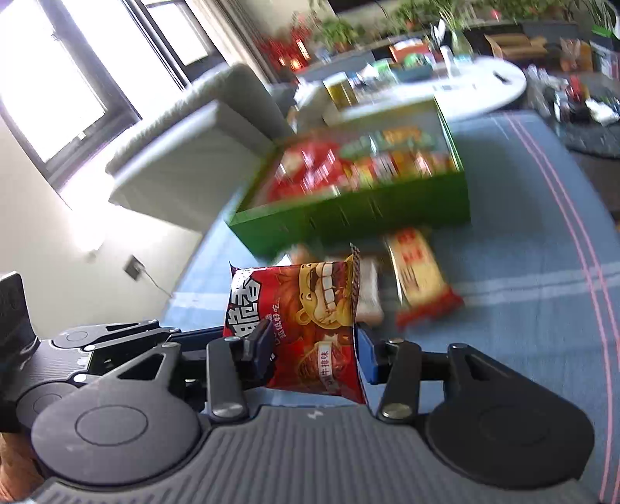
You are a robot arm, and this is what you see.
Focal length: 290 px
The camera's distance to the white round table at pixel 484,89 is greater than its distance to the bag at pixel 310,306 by 19.3 inches.
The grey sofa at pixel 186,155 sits 23.9 inches from the camera.
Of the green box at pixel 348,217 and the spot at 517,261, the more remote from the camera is the green box at pixel 348,217.
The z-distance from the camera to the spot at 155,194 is 29.7 inches.
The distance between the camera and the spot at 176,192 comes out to 29.9 inches.
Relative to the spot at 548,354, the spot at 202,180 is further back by 22.4 inches.
